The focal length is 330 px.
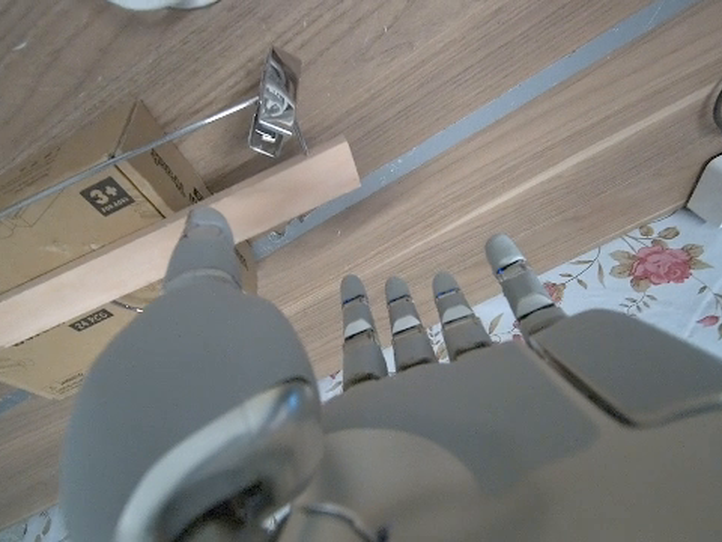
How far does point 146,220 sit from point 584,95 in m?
0.355

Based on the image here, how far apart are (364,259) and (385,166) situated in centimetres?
10.3

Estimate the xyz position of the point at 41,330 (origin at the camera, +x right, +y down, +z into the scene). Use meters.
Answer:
(-0.209, 0.036, 0.204)

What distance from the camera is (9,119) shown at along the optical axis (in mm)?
195

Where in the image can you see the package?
(2, 286)

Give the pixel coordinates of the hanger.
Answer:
[92,286]

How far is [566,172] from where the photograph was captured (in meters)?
0.362

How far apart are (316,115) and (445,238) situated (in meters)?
0.196

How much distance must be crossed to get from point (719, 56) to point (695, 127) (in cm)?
7.1

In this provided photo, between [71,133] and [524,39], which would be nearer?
[71,133]

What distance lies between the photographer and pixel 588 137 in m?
0.337

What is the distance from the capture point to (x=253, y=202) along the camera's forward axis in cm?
19.1

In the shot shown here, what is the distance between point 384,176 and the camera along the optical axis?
11.87 inches

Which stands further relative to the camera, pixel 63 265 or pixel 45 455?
pixel 45 455

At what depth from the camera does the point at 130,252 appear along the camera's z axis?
0.622ft

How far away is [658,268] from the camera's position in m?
0.436

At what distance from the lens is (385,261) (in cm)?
37.7

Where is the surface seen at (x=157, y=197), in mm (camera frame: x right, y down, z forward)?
(-118, -39, 187)

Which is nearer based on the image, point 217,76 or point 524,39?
point 217,76
